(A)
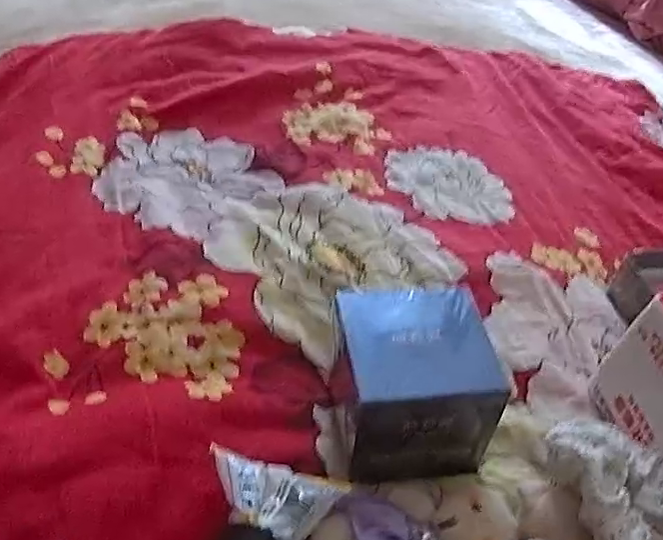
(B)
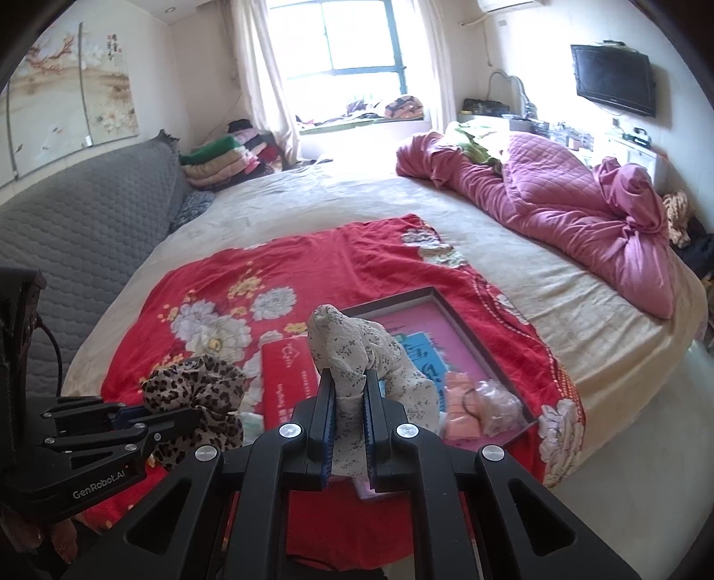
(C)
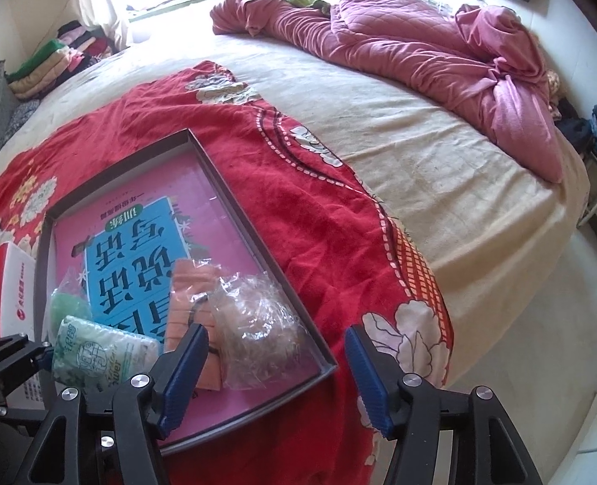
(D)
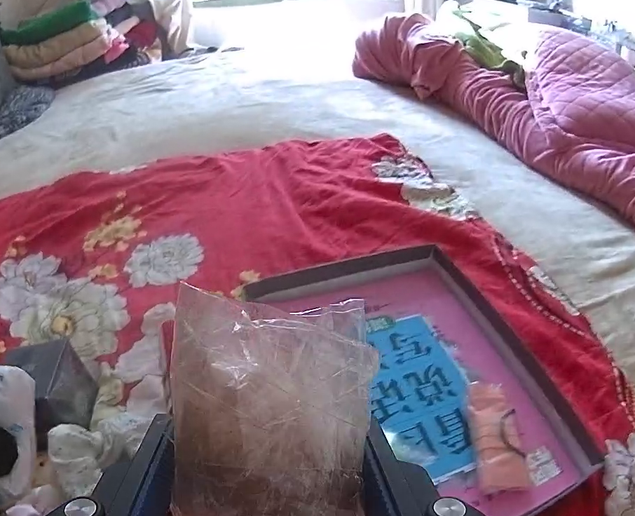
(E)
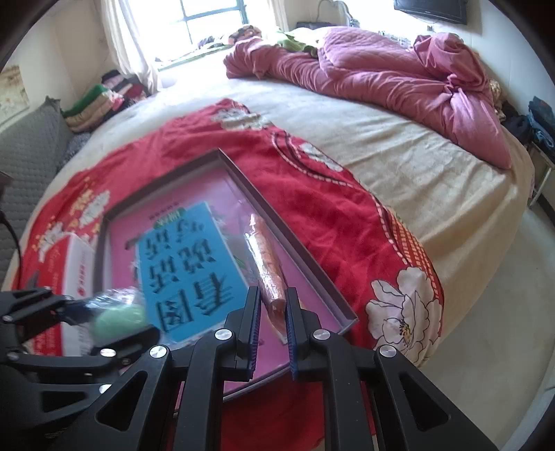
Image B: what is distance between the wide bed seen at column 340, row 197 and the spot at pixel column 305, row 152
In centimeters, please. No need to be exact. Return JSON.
{"estimate_cm": 194}
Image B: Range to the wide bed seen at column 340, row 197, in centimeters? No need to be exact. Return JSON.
{"estimate_cm": 106}
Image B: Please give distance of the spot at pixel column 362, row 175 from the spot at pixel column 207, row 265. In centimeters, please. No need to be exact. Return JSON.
{"estimate_cm": 93}
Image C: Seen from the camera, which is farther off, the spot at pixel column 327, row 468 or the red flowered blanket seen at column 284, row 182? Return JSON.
{"estimate": "red flowered blanket seen at column 284, row 182"}
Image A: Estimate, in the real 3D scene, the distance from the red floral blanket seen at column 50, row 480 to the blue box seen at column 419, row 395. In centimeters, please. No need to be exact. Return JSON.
{"estimate_cm": 18}
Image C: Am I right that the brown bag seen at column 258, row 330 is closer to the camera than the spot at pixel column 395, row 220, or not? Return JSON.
{"estimate": true}
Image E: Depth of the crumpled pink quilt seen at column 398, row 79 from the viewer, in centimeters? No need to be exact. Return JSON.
{"estimate_cm": 36}
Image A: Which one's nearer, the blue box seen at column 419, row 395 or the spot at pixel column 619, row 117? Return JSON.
{"estimate": "blue box seen at column 419, row 395"}
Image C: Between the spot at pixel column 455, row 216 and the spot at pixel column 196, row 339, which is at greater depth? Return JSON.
{"estimate": "spot at pixel column 455, row 216"}
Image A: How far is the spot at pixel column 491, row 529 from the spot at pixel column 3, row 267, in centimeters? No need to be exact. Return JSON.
{"estimate_cm": 33}
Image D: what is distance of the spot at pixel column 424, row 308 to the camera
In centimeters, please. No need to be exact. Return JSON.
{"estimate_cm": 44}
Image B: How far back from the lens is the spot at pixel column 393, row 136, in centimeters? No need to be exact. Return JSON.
{"estimate_cm": 260}
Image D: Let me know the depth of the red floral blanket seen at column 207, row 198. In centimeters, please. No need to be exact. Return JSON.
{"estimate_cm": 65}
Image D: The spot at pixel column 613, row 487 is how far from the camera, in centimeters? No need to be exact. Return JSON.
{"estimate_cm": 26}
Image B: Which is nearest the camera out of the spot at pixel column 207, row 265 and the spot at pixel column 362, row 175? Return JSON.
{"estimate": "spot at pixel column 207, row 265"}
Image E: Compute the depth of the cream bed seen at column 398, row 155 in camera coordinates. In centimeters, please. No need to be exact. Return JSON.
{"estimate_cm": 29}
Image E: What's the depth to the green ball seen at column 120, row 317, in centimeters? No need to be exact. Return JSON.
{"estimate_cm": 11}
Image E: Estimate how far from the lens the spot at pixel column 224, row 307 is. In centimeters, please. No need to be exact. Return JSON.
{"estimate_cm": 18}
